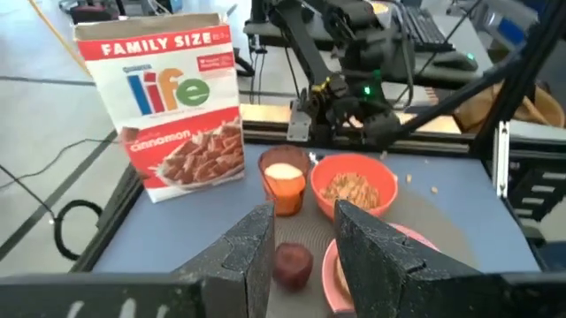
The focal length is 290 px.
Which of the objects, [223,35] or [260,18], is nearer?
[223,35]

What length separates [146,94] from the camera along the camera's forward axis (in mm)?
415

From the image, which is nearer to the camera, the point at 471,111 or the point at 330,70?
the point at 330,70

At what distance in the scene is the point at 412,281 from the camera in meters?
0.057

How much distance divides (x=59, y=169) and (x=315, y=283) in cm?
204.8

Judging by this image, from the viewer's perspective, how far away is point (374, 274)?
7.5 cm

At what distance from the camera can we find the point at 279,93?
7.842ft

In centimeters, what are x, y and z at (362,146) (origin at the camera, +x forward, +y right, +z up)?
(67.1, 18.0, 3.7)

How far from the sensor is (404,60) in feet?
1.457

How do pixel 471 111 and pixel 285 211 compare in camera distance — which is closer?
pixel 285 211

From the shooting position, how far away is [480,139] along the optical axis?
61.6 centimetres

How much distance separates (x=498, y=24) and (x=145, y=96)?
269.8 cm

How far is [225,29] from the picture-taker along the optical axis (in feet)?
1.276

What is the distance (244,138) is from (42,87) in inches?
116.03

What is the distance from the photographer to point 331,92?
56.9 centimetres

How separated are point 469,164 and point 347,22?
0.420m

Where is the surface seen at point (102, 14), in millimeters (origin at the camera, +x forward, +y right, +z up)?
(3115, -2019, 1624)
